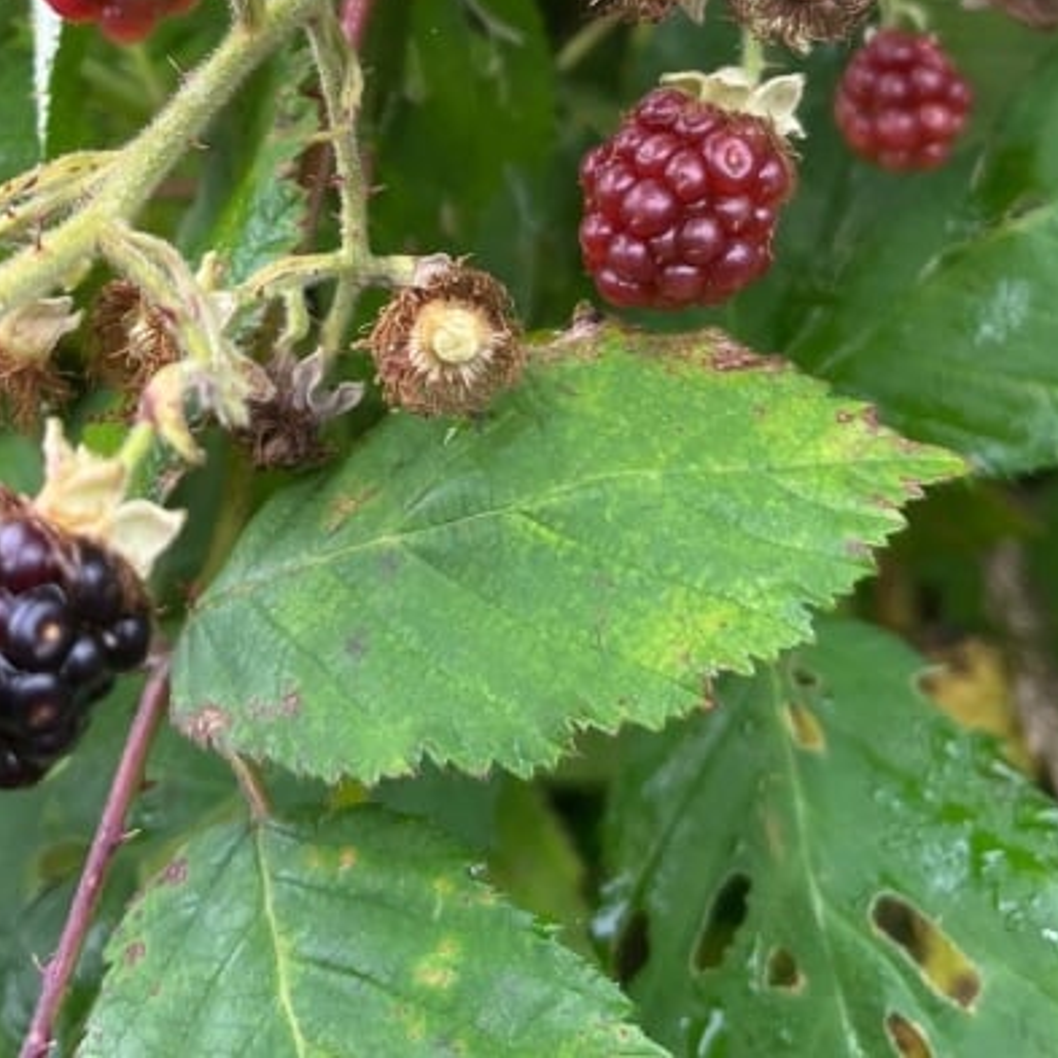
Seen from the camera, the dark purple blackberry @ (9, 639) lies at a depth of 187 millimetres.
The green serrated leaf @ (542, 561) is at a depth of 219 millimetres.
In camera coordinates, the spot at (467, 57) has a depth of 274 millimetres.
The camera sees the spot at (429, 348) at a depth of 218 millimetres.
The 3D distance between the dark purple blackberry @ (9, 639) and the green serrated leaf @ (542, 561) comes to 51 millimetres.
